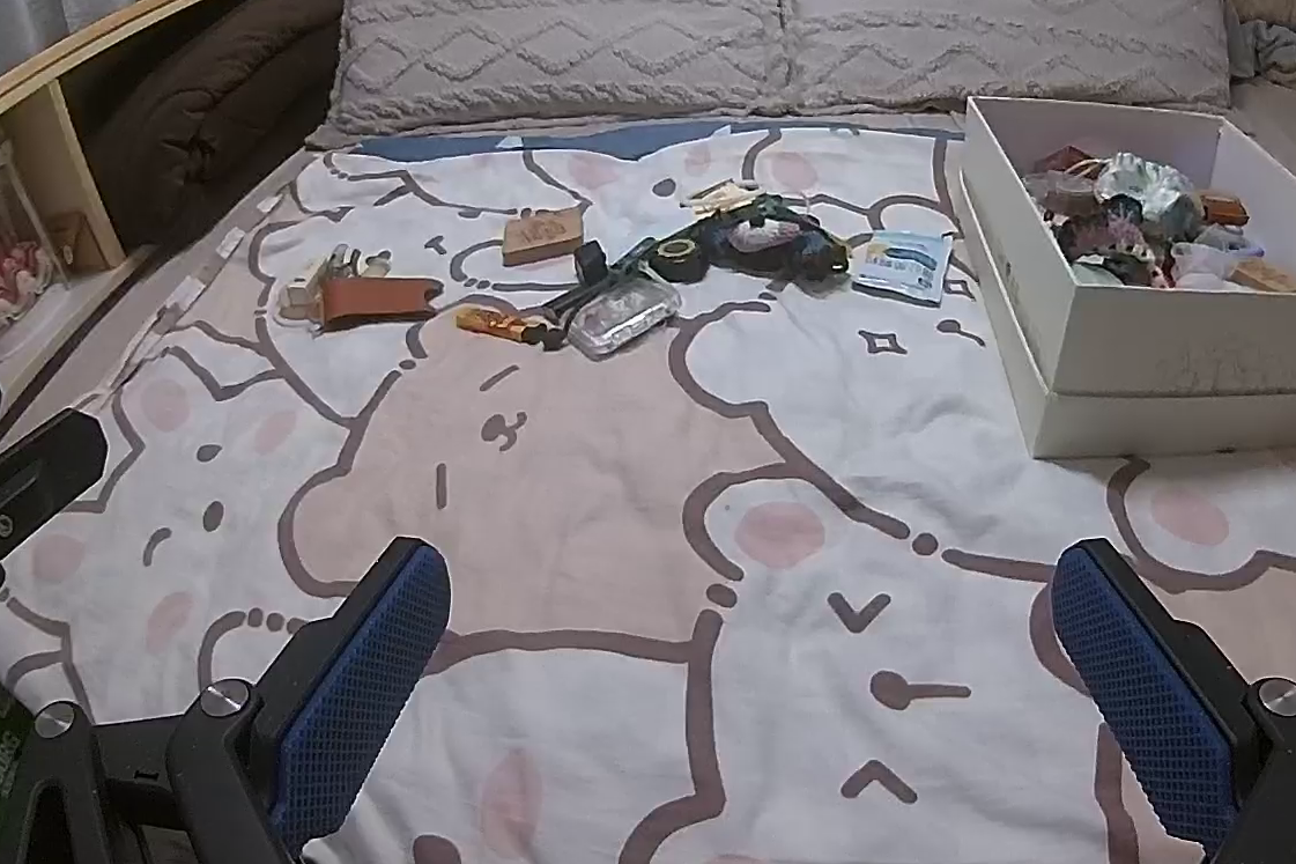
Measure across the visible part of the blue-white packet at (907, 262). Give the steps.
Physical size ≈ 7.1 cm
Edge pixels: (858, 252), (945, 270)
Size in the image = √((945 − 858)² + (270 − 252)²) = 89 px
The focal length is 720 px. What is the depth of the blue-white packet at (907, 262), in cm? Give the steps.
Distance from the camera = focal length × physical size ÷ size in the image = 720 × 7.1 ÷ 89 = 57.4 cm
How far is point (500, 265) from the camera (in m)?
0.60
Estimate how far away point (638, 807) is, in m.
0.24
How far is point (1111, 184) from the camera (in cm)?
47.5
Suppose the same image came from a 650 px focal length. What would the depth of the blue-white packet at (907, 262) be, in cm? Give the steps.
Distance from the camera = focal length × physical size ÷ size in the image = 650 × 7.1 ÷ 89 = 51.9 cm
